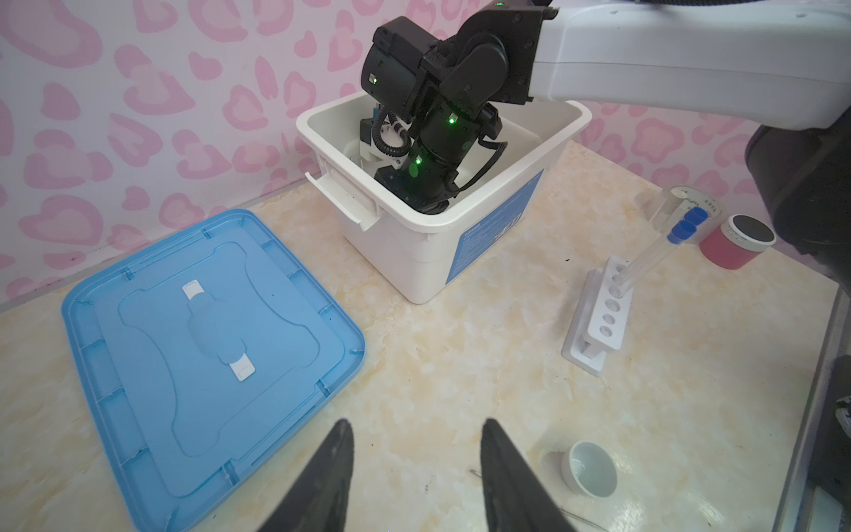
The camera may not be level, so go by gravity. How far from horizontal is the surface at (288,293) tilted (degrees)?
1
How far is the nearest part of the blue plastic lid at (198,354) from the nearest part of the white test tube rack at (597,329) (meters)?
0.245
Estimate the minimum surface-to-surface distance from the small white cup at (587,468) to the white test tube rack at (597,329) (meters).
0.087
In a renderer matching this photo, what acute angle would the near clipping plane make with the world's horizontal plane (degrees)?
39
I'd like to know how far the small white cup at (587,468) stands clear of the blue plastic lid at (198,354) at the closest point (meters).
0.228
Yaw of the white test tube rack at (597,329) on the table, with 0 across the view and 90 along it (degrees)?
59
